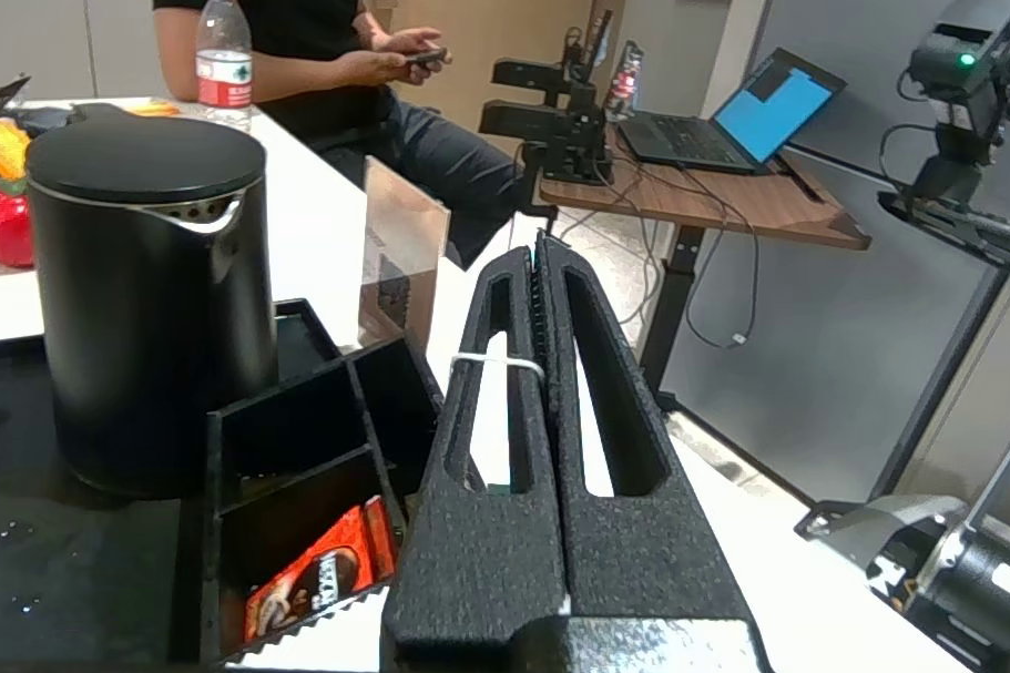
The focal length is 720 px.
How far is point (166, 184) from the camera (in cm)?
33.1
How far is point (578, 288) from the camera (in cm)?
11.7
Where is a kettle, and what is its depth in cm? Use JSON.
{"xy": [145, 191], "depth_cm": 32.2}
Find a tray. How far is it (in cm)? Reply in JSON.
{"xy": [71, 562], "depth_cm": 36.1}
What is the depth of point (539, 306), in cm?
11.0
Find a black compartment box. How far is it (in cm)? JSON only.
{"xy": [363, 399], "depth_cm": 35.9}
